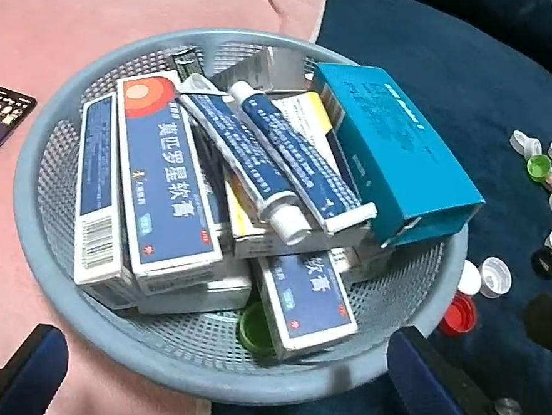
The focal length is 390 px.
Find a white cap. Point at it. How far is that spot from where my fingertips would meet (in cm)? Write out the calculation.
Where the fingertips would meet: pixel (231, 320), depth ~ 13.1 cm
White cap: pixel (290, 224), depth ~ 15.5 cm
Ahead = object depth - fingertip depth = 15.5 - 13.1 = 2.4 cm
Right of the fingertips ~ 2.4 cm
Down from the fingertips ~ -3.3 cm
Total distance = sqrt(ahead**2 + right**2 + down**2) = sqrt(2.4**2 + 2.4**2 + (-3.3)**2) = 4.7 cm
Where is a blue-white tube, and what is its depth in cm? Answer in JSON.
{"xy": [332, 202], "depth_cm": 16.5}
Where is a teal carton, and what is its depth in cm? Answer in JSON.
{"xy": [401, 165], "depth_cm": 18.2}
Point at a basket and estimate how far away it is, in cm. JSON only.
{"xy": [199, 343], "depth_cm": 21.4}
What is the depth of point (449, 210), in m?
0.171
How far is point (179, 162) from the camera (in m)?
0.180
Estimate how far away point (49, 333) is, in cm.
9.7
